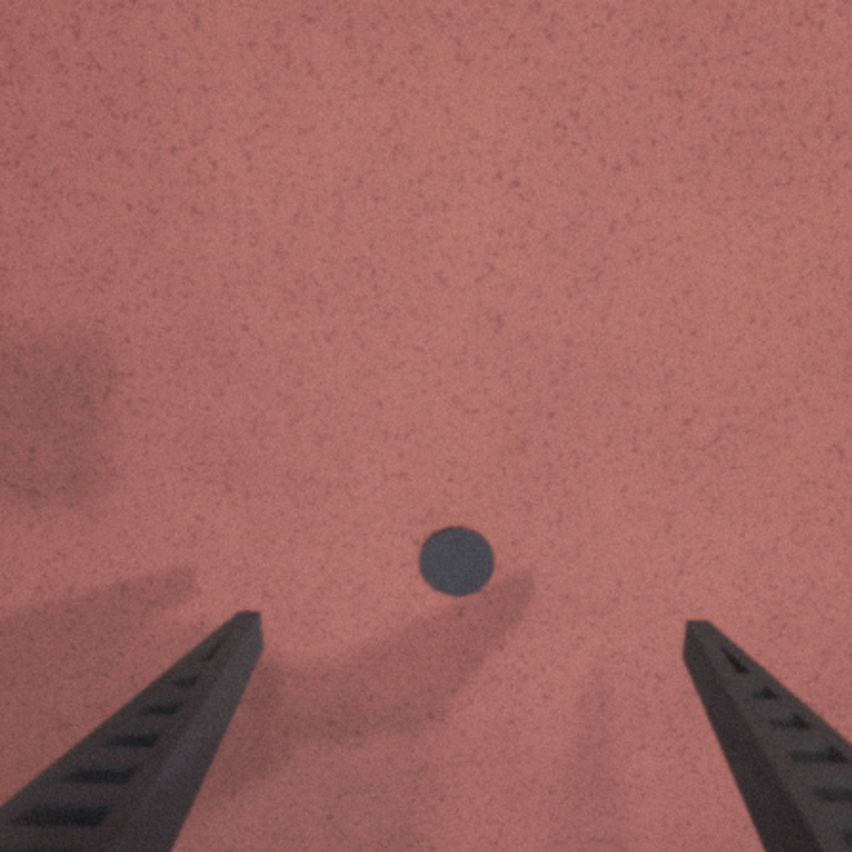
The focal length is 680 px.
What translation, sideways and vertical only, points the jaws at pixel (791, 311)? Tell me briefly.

8.4 centimetres to the right and 6.2 centimetres up to line up with pixel (791, 311).

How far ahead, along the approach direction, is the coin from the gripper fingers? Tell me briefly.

I'd say 5.6 centimetres.

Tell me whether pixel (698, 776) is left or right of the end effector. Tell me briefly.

Right, as far as I can tell.

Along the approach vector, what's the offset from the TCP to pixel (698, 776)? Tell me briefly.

It's 5.7 centimetres.

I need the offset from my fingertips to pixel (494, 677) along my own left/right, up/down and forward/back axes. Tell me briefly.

0.7 centimetres to the right, 5.4 centimetres down and 5.8 centimetres forward to reach pixel (494, 677).

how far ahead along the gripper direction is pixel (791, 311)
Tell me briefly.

Pixel (791, 311): 5.6 centimetres.

